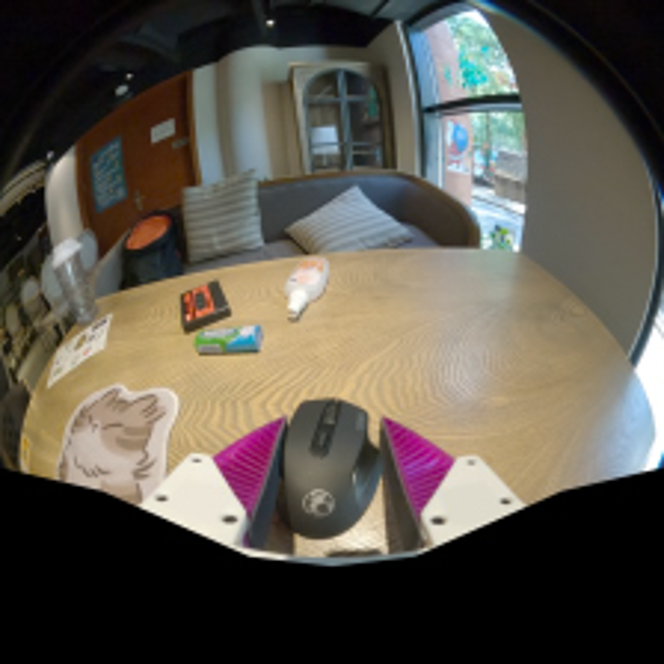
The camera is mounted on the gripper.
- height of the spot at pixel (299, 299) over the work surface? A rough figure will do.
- roughly 17 mm
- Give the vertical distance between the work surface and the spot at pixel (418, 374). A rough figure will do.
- roughly 0 mm
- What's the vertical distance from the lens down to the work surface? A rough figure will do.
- roughly 199 mm
